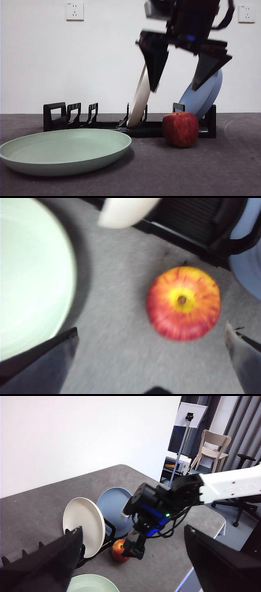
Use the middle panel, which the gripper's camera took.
the apple located at <184, 303> horizontal offset from tool tip (cm)	2.6 to the right
jaw tip to the green plate located at <28, 269> distance (cm)	18.3
end effector approach distance the apple located at <184, 303> (cm)	5.4
